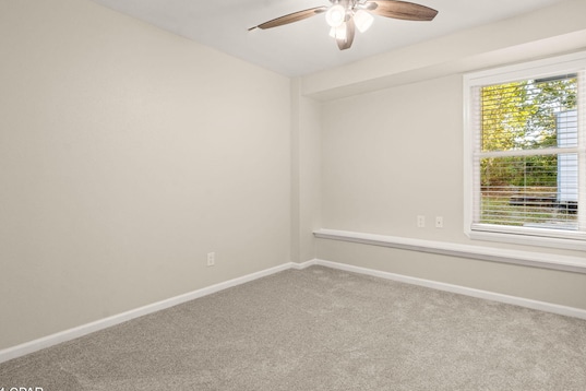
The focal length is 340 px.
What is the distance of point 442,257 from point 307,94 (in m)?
2.42

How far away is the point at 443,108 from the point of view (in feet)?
11.1

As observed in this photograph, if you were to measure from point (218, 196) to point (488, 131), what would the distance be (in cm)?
274

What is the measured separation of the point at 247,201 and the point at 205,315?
127 cm

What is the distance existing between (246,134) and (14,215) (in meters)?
2.06

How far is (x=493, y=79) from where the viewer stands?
10.1 ft

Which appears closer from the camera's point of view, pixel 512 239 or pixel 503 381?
pixel 503 381

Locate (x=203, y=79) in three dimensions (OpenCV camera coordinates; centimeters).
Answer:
(-85, -112, 327)

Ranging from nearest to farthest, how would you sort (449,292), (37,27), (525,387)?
(525,387)
(37,27)
(449,292)

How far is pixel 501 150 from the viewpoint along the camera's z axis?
10.2 ft

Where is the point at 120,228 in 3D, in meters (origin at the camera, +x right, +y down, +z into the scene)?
(-1.34, 0.26, 2.76)

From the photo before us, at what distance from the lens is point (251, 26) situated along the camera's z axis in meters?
2.86

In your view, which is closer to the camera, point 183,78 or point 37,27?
point 37,27

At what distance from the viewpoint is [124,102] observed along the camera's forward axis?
2.74m

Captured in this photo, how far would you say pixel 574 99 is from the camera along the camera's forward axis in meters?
2.70

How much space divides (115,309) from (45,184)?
42.0 inches

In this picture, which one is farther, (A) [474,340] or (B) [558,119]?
(B) [558,119]

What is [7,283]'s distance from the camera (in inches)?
88.5

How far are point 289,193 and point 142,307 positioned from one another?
6.68ft

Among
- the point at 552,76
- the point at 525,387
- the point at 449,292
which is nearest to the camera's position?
the point at 525,387

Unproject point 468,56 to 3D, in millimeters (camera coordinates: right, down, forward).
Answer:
(1542, -1220, 2815)

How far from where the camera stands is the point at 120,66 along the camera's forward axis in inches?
106

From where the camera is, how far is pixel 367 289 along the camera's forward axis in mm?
3410
